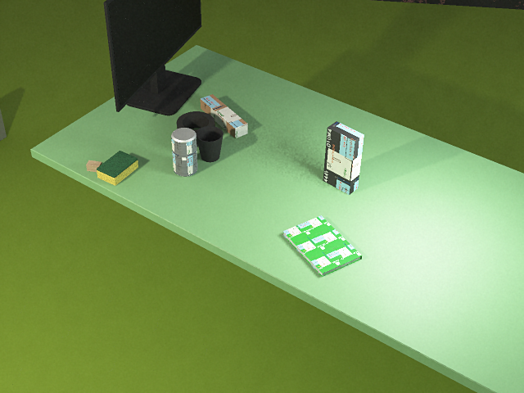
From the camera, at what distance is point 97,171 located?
221.5 centimetres

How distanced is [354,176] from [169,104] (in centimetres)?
65.4

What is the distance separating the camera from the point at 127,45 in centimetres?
224.8

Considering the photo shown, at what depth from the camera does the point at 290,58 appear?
4.094 metres

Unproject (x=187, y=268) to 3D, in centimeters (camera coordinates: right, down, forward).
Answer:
(-26.6, 25.7, 296.3)

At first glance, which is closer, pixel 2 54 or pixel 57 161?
pixel 57 161

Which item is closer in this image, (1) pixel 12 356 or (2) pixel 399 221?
(2) pixel 399 221

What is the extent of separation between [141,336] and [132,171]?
2.323ft

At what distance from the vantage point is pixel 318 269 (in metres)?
1.960

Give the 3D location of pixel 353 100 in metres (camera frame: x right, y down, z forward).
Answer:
(0.422, -0.445, 3.816)

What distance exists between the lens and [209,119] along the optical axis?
2.368m

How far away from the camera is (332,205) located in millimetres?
2157

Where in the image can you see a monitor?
(148, 51)

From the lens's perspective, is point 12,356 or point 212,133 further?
point 12,356

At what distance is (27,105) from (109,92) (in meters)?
0.373

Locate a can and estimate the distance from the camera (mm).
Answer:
(184, 151), 2182 mm

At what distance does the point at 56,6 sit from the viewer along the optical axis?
448.0 cm

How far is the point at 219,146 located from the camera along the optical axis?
7.429 feet

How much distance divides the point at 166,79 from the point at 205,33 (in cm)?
174.7
